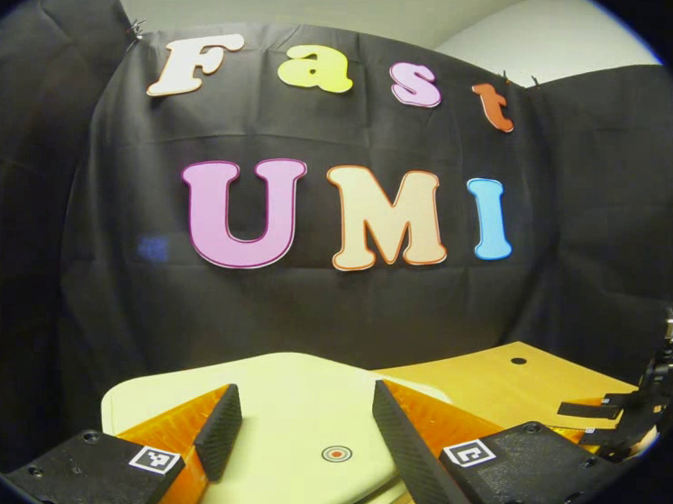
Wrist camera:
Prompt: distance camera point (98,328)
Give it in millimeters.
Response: 539 mm

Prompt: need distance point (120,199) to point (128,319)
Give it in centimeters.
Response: 35.0 cm

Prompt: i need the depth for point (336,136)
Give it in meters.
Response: 0.703 m

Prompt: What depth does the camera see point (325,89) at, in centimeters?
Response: 70.9 cm

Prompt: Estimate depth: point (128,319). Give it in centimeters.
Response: 56.6 cm

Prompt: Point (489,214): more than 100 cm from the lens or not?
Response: No

